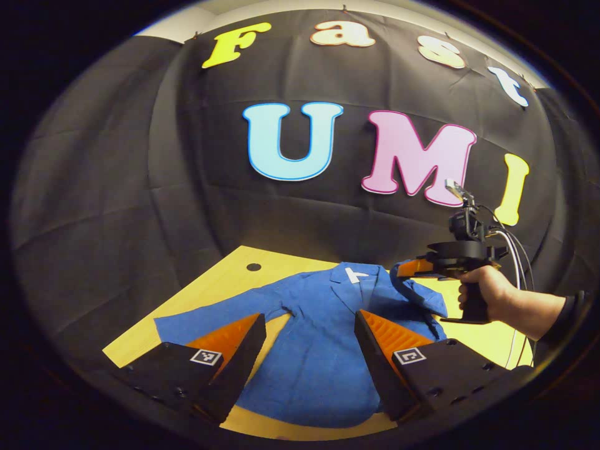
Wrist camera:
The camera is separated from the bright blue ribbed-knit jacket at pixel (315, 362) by 31 cm.
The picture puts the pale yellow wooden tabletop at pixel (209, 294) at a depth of 53 cm.
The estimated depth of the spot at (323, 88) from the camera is 48 cm.
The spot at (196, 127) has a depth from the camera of 64 cm.
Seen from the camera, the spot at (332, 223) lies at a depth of 67 cm.
